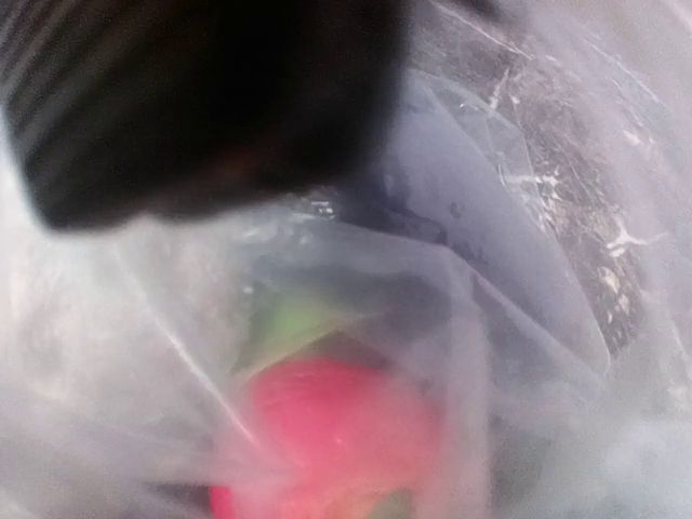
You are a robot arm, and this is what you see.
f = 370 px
Guess how far the point at (x=554, y=61) is from the lens. Answer in a sentence. -> The image puts the point at (x=554, y=61) at a depth of 27.5 cm.
Is the point at (x=480, y=60) farther from the camera than the point at (x=517, y=145), or is it the other way around? Answer in a sentence. -> In this photo, of the point at (x=480, y=60) and the point at (x=517, y=145), the more distant one is the point at (x=480, y=60).
Which is closer to where the photo was taken from, the point at (x=486, y=28) or the point at (x=458, y=82)? Answer in a sentence. -> When the point at (x=486, y=28) and the point at (x=458, y=82) are compared by distance to the camera, the closer is the point at (x=458, y=82).
Verify: the point at (x=469, y=292) has smaller depth from the camera than the point at (x=627, y=104). (Y/N) -> Y
What distance is there between the point at (x=480, y=60) and the point at (x=458, y=82)? Answer in a sentence. -> The point at (x=458, y=82) lies at a distance from the point at (x=480, y=60) of about 5.3 cm.
Distance from the point at (x=469, y=292) to the point at (x=554, y=61)? Reply in plain English. -> Straight-line distance, the point at (x=554, y=61) to the point at (x=469, y=292): 28.4 cm.
Distance between the point at (x=517, y=145) and the point at (x=486, y=28) please
Answer in a sentence. -> The 3D distance between the point at (x=517, y=145) and the point at (x=486, y=28) comes to 18.6 cm.
